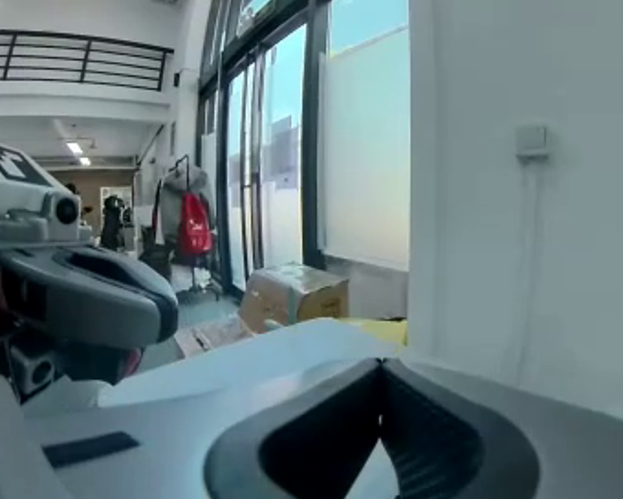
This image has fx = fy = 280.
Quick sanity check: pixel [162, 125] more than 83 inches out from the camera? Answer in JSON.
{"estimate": true}
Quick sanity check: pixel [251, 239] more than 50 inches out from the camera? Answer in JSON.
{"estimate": true}
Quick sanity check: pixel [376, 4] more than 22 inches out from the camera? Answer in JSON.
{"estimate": true}
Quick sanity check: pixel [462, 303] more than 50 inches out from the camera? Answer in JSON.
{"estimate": false}
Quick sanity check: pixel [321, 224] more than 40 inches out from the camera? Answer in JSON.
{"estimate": true}
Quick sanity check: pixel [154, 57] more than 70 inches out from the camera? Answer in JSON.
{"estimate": true}
